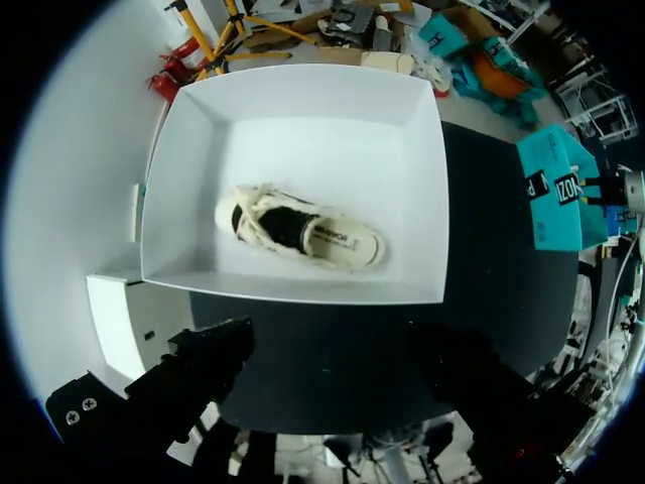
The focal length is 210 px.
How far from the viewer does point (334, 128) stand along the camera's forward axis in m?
0.338

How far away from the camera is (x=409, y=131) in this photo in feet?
0.986

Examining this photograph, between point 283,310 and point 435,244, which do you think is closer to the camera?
point 435,244

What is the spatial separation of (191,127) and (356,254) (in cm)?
35.2

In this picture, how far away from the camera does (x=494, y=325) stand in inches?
13.74

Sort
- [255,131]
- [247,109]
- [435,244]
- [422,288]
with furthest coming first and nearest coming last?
[255,131] → [247,109] → [422,288] → [435,244]

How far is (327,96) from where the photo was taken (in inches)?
10.73

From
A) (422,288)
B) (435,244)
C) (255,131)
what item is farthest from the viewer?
(255,131)

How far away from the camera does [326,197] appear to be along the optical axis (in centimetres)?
33.9

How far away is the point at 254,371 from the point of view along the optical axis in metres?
0.344

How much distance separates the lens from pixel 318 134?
1.107 feet

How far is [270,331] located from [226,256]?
0.151 metres

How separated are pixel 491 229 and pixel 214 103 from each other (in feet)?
1.911

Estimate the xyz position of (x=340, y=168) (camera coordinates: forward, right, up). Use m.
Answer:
(0.339, 0.019, 0.132)

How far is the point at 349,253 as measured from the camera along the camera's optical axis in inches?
12.29

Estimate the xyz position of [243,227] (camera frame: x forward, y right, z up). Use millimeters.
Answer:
(263, -112, 27)

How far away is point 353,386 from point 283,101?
528 millimetres

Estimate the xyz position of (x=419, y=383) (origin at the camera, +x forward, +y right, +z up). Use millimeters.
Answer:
(348, 189, -282)

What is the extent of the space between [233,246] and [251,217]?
4.32 inches

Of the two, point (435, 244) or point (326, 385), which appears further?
point (326, 385)

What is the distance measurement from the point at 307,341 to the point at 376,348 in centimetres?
12.3

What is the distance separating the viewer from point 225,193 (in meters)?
0.338

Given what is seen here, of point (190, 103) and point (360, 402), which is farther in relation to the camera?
point (360, 402)
